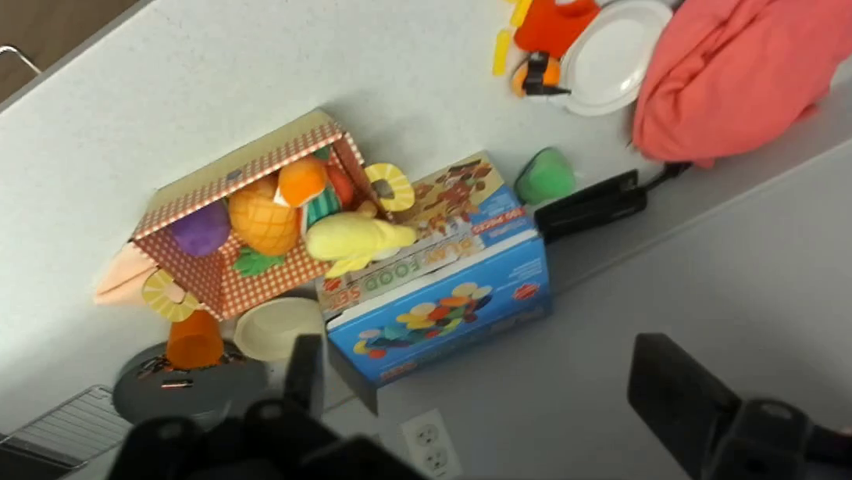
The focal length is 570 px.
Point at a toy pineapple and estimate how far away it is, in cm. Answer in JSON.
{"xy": [263, 219], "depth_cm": 66.6}
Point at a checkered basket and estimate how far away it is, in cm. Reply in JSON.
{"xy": [234, 162], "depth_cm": 66.1}
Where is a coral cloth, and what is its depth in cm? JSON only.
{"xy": [738, 78], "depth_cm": 72.1}
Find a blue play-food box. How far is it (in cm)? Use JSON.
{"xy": [441, 301], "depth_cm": 71.9}
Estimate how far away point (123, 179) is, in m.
0.676
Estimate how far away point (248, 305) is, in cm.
75.2
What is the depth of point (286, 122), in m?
0.671
